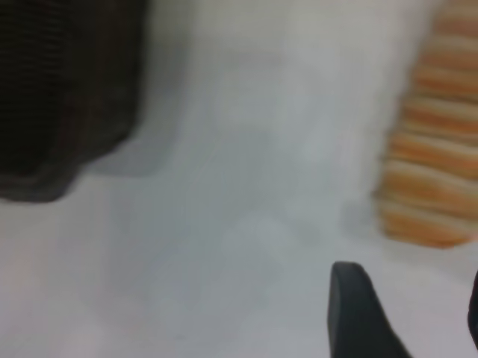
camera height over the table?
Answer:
The camera is at 30 cm.
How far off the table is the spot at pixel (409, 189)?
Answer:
It's 4 cm up.
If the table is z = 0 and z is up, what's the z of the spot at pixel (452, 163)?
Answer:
Its height is 4 cm.
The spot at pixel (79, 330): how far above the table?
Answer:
Its height is 0 cm.
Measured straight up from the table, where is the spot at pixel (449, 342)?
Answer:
It's 0 cm up.
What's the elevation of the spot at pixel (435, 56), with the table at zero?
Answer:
It's 4 cm up.
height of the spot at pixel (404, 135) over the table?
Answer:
Its height is 4 cm.
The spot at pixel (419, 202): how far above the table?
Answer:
It's 4 cm up.
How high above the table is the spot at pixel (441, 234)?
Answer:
Its height is 4 cm.
